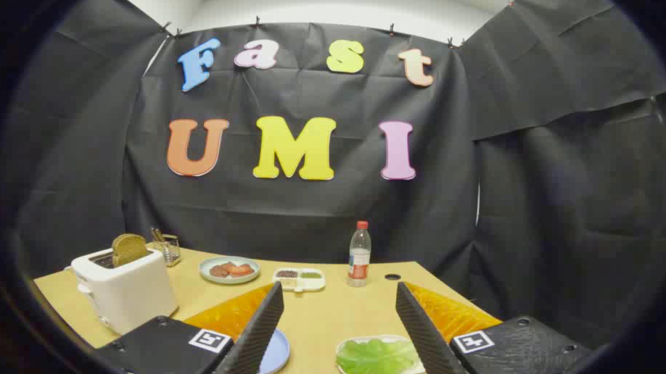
| the surface at (461, 165) depth from viewpoint (inches) | 40.3 |
| camera depth of the surface at (450, 140) (inches) | 40.9 |
| the surface at (302, 245) range from camera (inches) | 39.2 |
